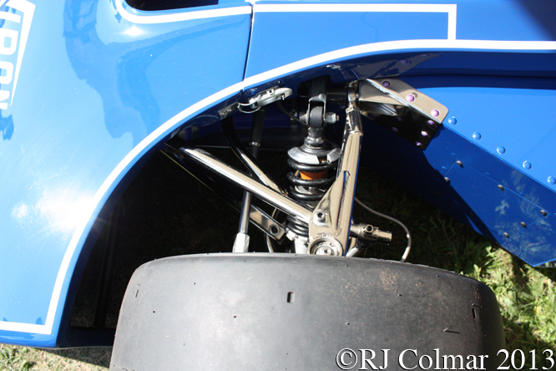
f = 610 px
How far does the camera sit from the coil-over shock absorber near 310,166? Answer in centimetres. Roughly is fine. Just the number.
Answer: 102
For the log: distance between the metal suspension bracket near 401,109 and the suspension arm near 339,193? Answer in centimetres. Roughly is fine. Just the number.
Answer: 19
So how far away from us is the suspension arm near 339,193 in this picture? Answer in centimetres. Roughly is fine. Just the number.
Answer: 89
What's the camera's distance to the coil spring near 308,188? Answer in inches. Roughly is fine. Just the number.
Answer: 42
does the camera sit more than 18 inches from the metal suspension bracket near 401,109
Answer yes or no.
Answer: yes
